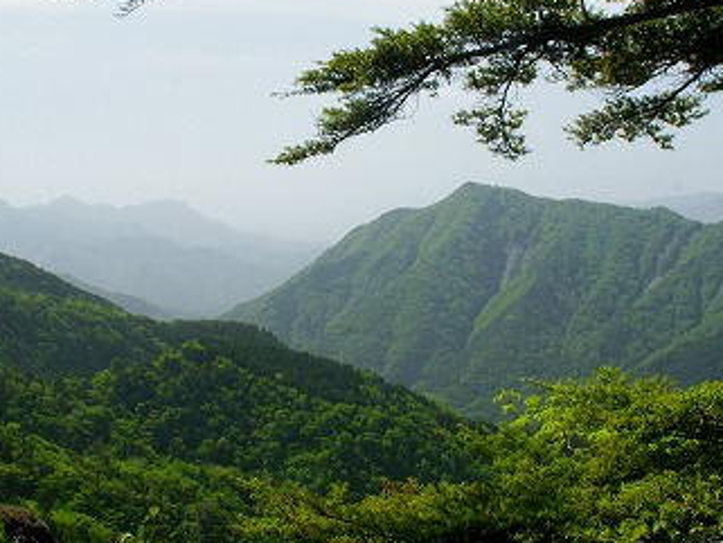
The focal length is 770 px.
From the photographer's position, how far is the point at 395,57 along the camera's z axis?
657 centimetres

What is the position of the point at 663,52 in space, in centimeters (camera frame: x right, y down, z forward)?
(286, -207, 728)

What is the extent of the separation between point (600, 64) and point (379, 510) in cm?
453

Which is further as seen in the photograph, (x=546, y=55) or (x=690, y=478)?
(x=546, y=55)

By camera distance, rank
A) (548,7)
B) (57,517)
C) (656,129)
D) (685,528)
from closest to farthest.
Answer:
(685,528) → (548,7) → (656,129) → (57,517)

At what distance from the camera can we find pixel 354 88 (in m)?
6.64

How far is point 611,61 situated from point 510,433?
3.60 metres

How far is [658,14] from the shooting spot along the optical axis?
21.0 feet

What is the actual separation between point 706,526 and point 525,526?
1.21 meters

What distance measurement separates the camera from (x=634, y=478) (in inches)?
232

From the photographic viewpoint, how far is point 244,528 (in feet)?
20.6

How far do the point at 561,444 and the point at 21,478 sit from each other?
243ft

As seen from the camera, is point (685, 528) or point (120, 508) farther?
point (120, 508)

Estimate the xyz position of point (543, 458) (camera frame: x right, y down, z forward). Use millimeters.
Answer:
(1527, 1563, 6431)

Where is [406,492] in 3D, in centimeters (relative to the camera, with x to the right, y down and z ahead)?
(40, 193, 672)

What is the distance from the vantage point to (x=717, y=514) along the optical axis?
505 cm

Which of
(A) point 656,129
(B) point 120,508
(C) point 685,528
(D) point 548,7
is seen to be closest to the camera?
(C) point 685,528

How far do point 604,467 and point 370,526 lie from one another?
1.87 meters

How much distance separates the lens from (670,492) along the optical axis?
527 cm

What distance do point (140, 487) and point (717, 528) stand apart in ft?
257

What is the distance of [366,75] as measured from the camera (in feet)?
21.4

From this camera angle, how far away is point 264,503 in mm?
6445
